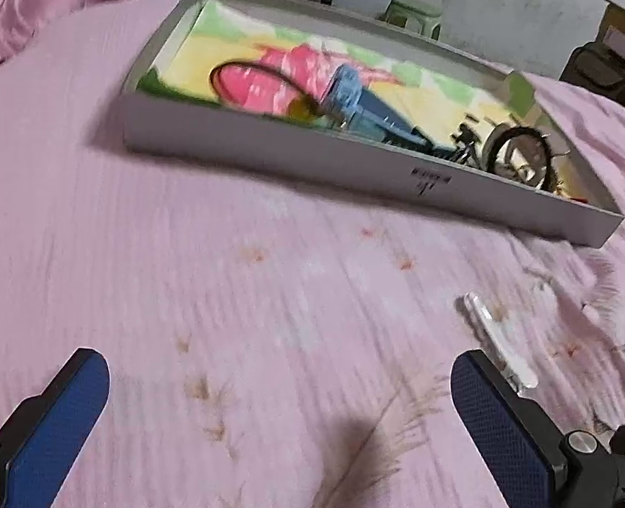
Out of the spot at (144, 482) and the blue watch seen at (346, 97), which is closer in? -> The closer one is the spot at (144, 482).
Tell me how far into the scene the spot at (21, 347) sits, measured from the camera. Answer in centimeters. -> 11.1 cm.
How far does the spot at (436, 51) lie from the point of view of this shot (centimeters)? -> About 40.2 cm.
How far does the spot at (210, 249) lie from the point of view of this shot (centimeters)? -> Roughly 16.8 cm from the viewpoint.
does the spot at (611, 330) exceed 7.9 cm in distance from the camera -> yes
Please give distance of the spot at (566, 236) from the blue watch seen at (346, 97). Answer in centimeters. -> Best guess: 18.1 cm.
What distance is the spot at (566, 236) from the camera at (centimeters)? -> Looks like 25.8 cm.
